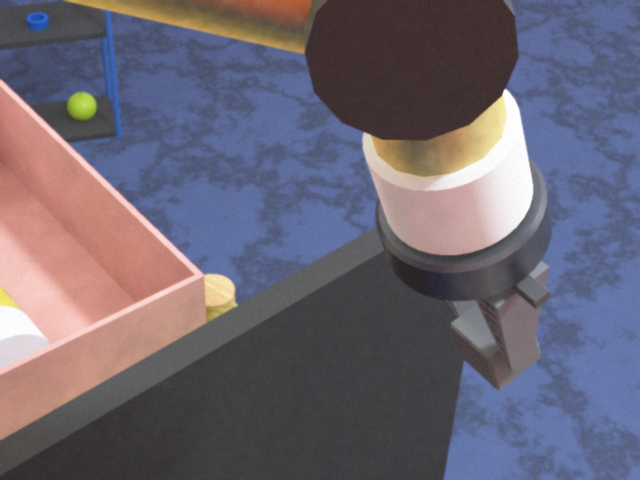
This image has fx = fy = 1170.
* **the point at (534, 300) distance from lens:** 1.7ft
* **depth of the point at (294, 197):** 9.0ft
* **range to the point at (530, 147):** 9.6ft
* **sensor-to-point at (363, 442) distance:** 2.8ft
